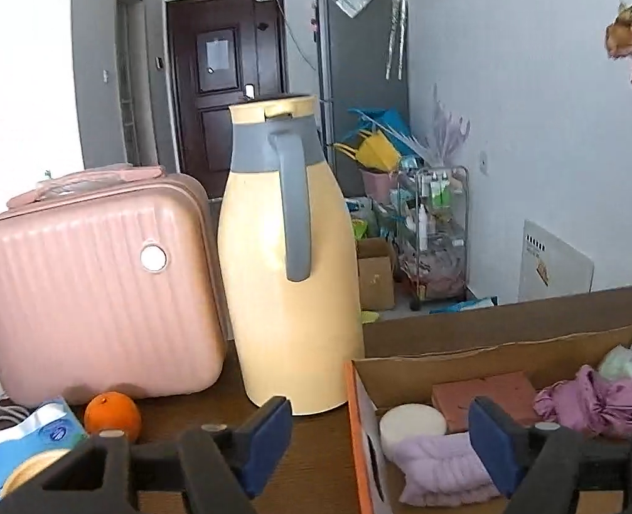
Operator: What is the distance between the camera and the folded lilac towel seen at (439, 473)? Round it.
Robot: 0.33 meters
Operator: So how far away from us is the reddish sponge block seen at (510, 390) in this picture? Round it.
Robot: 0.42 meters
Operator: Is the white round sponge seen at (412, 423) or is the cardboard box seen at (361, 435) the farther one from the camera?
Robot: the white round sponge
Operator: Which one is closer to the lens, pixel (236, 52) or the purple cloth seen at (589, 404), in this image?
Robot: the purple cloth seen at (589, 404)
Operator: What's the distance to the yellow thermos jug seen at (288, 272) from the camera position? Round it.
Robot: 0.40 meters
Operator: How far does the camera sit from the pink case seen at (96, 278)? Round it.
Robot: 0.45 meters
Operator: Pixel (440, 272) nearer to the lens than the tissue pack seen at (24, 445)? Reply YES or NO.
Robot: NO
